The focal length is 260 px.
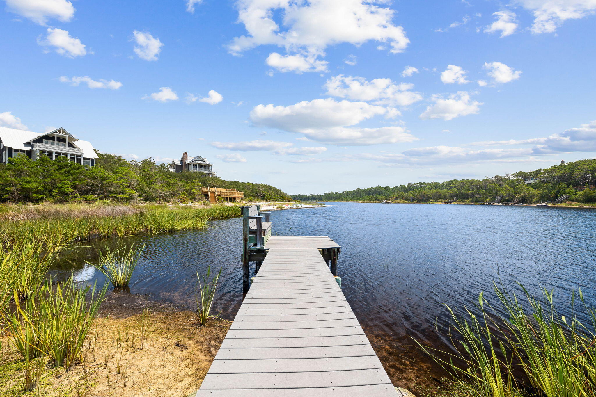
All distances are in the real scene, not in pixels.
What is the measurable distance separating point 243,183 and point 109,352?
62.3m

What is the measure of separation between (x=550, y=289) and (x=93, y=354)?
36.3 feet

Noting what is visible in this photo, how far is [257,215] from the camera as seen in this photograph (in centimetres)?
863

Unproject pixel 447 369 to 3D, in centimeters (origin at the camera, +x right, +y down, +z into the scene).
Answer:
(234, 267, 407)

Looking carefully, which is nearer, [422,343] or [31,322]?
[31,322]

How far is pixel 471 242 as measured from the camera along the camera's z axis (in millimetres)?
15969

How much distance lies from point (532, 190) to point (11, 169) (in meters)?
106

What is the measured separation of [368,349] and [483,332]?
3953 mm

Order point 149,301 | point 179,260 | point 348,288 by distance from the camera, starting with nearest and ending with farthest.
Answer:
1. point 149,301
2. point 348,288
3. point 179,260

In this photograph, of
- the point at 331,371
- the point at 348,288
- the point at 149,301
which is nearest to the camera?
the point at 331,371

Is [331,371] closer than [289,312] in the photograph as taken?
Yes

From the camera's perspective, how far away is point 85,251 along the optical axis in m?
10.6

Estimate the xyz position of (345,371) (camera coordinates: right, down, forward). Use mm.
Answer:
(445, 1628, 2455)

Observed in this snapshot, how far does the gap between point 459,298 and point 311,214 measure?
1295 inches

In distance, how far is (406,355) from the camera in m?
4.39

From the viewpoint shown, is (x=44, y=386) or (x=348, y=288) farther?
(x=348, y=288)

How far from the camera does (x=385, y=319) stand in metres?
5.70

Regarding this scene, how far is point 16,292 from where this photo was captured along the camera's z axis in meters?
3.81

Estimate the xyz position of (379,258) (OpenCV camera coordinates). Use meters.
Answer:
(3.53, 2.60, 11.27)

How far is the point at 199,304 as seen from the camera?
6121 mm

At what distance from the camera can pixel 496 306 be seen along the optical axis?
6.45 metres

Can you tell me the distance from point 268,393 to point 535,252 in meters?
16.1

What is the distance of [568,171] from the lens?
2675 inches
